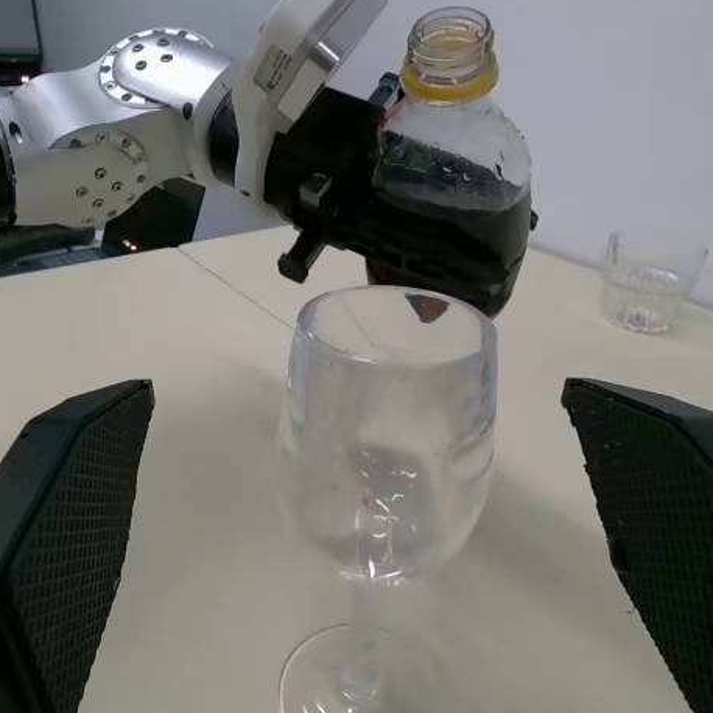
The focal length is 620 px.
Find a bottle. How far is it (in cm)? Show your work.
Pixel: (452, 153)
Edges: (378, 155), (529, 165)
Size in pixels = √((529 − 378)² + (165 − 155)²) = 151 px
True size ≈ 5.4 cm
Depth = focal length × true size / size in pixels = 620 × 5.4 / 151 = 22.2 cm
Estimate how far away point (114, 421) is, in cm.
8.5
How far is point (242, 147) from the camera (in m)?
0.243
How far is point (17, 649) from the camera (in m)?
0.060
